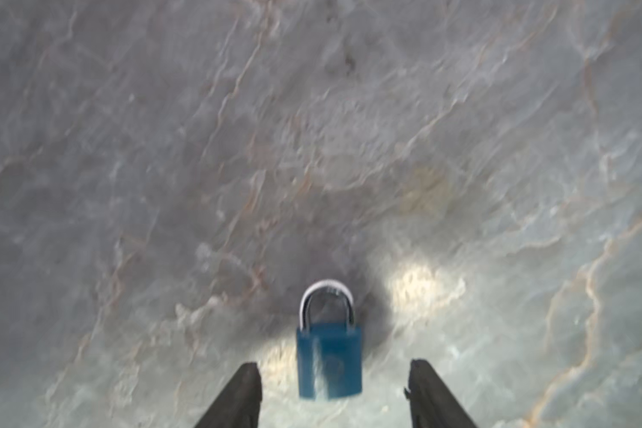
Q1. Is the large blue padlock at [328, 344] wider than what fits between fingers that open to 1 centimeter? True or false?
A1. true

Q2. The large blue padlock at [328, 344] needs to end up where the silver shackle at [331, 287] is; how far left/right, up/down and forward/back should it go by the camera's axes? Measure in centimetres. Count right and down and forward as positive.
A2. 0.1, -1.8, 0.7

